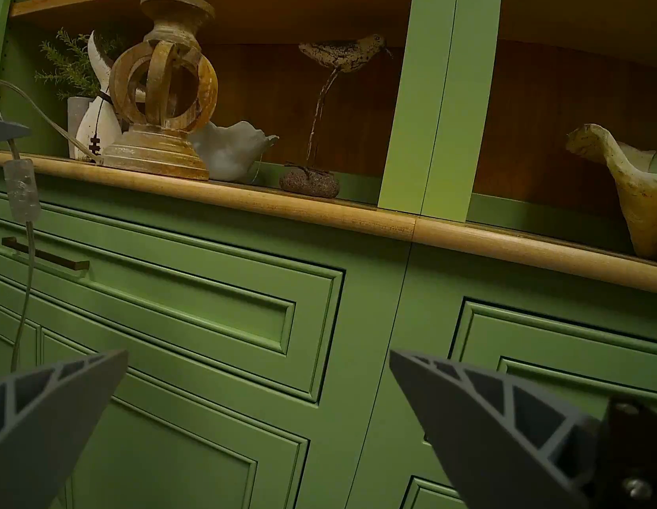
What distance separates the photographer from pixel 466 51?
0.435 meters

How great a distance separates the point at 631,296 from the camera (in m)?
0.301

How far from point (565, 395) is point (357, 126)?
58.1cm

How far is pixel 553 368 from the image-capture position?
32.3 centimetres

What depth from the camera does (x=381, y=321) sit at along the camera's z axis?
354 mm

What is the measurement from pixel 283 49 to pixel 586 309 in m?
0.722

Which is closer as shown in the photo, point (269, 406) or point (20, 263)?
point (269, 406)

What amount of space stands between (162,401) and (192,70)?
41.3cm

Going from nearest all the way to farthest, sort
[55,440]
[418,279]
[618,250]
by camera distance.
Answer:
1. [55,440]
2. [418,279]
3. [618,250]

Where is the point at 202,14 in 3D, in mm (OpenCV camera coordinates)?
(-148, -299, 433)

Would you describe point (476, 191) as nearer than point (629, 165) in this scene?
No

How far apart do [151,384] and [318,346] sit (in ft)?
0.719

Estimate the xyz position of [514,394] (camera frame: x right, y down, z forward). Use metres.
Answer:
(0.039, 0.029, 0.082)

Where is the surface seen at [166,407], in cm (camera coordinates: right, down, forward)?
(-18.7, 18.3, 42.4)

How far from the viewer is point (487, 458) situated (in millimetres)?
75

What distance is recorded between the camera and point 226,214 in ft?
1.235

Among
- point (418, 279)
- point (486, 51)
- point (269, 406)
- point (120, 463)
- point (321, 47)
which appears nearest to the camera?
point (418, 279)

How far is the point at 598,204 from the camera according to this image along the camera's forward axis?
68.3cm

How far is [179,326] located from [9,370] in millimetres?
361

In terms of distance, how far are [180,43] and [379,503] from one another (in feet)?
1.827

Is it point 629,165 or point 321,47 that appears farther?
point 321,47

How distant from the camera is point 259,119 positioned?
80.3 cm

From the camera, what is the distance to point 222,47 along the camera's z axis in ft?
2.632
